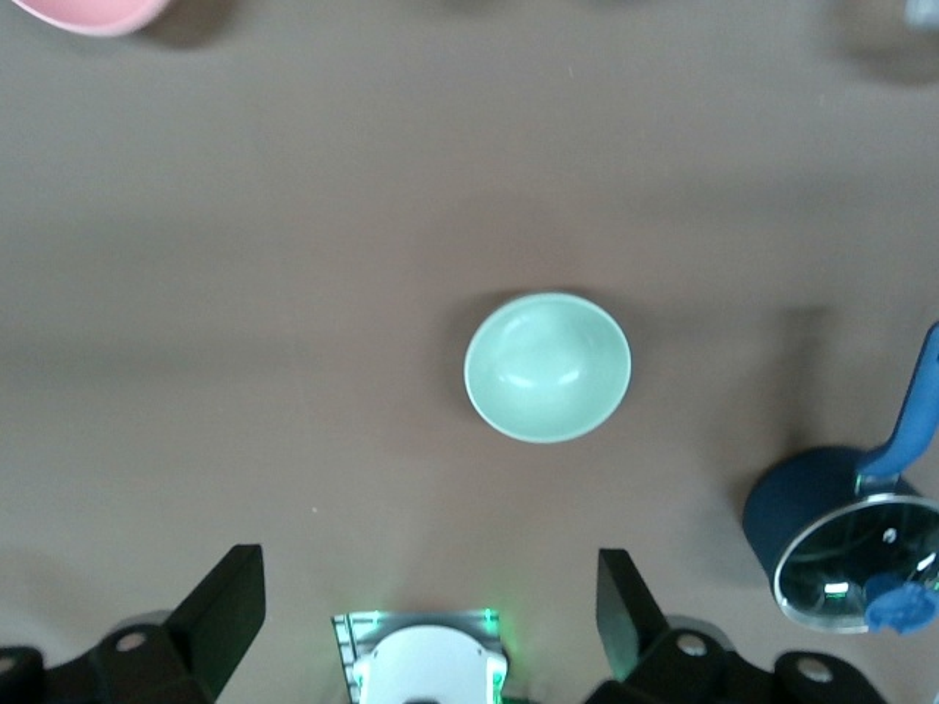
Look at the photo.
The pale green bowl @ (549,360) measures 13 centimetres across.
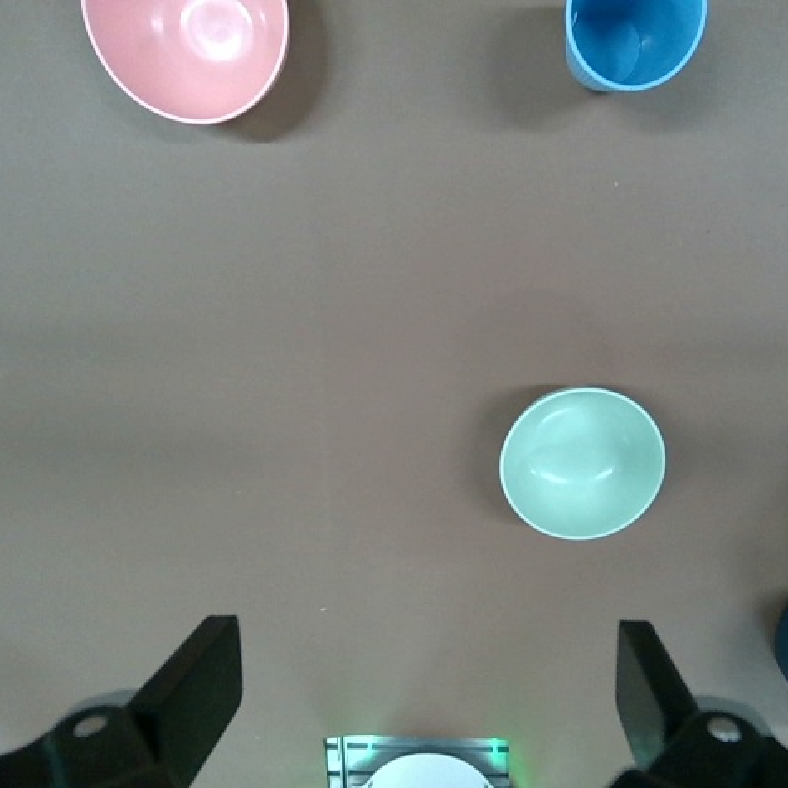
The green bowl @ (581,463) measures 14 centimetres across.
